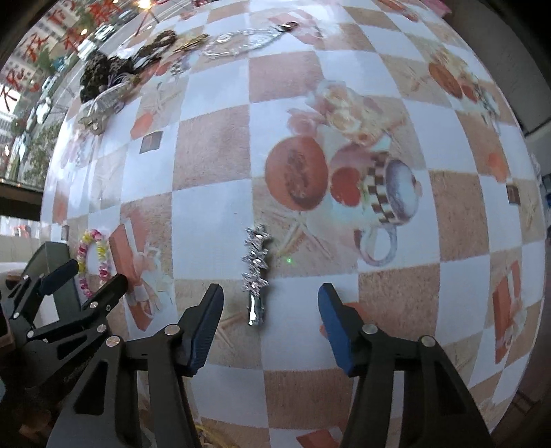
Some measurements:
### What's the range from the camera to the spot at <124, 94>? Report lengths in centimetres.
Estimated at 17.6 centimetres.

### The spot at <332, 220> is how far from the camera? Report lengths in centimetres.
Somewhere near 12.8 centimetres.

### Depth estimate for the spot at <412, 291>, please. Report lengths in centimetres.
11.4 centimetres or so.

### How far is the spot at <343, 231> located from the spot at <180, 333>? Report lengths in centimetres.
Roughly 10.6 centimetres in a straight line.

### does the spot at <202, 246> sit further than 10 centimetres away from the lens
yes

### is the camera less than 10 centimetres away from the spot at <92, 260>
no

